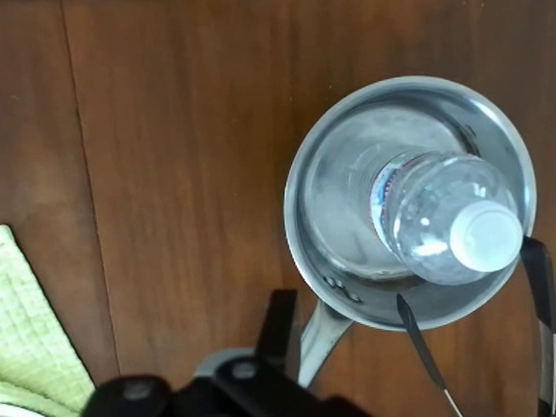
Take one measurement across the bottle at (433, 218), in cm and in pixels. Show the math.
Real span ≈ 6.1 cm
Edges: (427, 280), (441, 152)
Apparent span = sqrt((441 - 427)^2 + (280 - 152)^2) = 129 px
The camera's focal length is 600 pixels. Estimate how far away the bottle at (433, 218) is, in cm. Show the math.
Distance = focal length * real span / apparent span = 600 * 6.1 / 129 = 28.4 cm
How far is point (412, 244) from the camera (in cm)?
27.7
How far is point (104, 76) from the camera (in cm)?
39.8
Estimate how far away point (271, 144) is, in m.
0.424
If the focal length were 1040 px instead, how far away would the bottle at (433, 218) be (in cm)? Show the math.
Distance = focal length * real span / apparent span = 1040 * 6.1 / 129 = 49.2 cm
